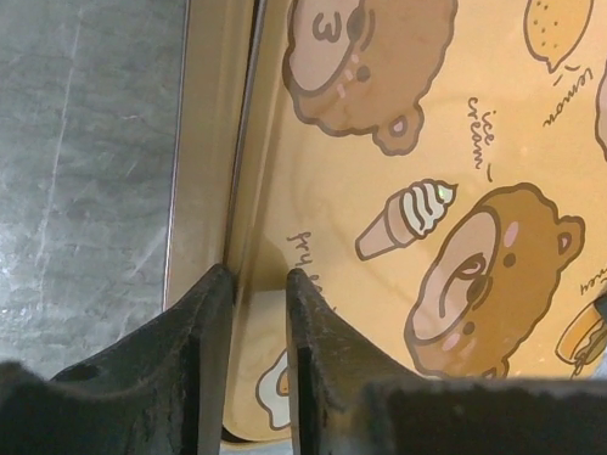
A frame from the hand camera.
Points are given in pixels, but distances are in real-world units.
Calculate the distance from point (207, 318) to point (133, 343). Reply in plain English.

roughly 0.017 metres

What's the camera's distance to point (133, 343)? Reply in plain English.

It's roughly 0.089 metres from the lens.

Which one is deeper in the image, point (207, 318) or point (71, 204)? Reply in plain English.

Point (71, 204) is deeper.

Next, the distance between point (117, 90) and point (114, 309). Reply in plain English.

Straight line: 0.086 metres.

